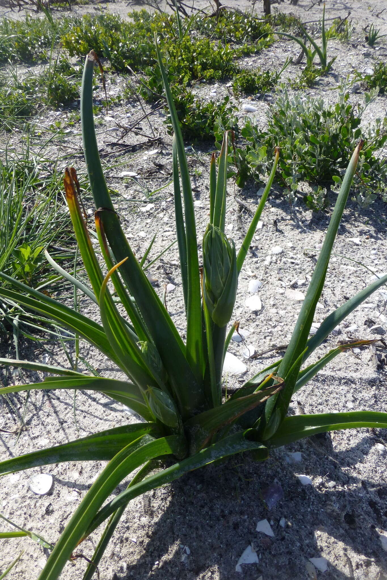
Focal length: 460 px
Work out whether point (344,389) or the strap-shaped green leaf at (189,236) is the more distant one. My answer is point (344,389).
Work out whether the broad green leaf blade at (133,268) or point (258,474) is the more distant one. My answer is point (258,474).
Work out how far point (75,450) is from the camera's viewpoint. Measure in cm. 44.3 cm, roughly.
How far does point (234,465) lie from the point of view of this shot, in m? Roughly 0.546 m.
